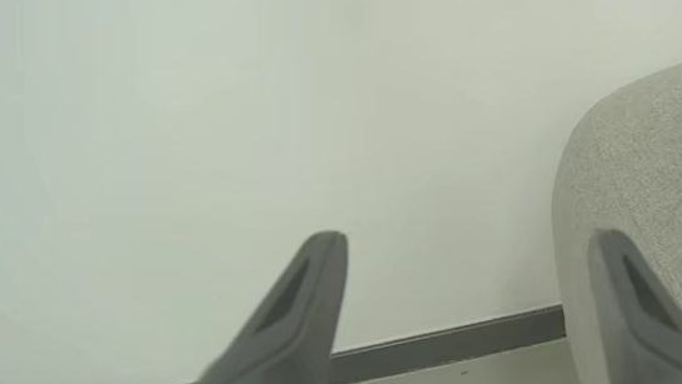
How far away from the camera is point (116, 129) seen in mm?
604

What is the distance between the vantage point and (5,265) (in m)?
0.71

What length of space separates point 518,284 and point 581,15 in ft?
0.96

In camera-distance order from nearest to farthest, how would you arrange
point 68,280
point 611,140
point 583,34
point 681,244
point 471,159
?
point 681,244, point 611,140, point 583,34, point 471,159, point 68,280

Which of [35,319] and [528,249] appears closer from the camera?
[528,249]

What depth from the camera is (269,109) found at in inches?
22.39

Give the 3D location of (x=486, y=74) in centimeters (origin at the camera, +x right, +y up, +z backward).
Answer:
(12.3, 10.2, -51.7)

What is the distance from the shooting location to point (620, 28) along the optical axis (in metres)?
0.47

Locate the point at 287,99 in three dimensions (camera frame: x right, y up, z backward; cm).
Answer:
(-4.3, 8.0, -56.2)

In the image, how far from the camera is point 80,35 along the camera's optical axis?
0.56 meters

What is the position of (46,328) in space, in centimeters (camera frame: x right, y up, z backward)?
(-31.8, -15.2, -75.2)

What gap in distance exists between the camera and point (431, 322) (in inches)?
26.74

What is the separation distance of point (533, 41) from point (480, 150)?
111 millimetres

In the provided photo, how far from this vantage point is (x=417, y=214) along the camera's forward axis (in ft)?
1.98

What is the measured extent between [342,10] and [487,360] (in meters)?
0.42

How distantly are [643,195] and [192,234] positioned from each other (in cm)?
46.3

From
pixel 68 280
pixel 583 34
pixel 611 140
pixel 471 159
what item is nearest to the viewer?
pixel 611 140

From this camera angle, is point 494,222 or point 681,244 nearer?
point 681,244

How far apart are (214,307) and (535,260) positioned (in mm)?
351

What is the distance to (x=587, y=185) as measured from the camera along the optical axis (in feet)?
1.24

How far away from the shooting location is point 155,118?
1.943 ft

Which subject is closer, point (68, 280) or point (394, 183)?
point (394, 183)

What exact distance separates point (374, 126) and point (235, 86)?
0.12 metres
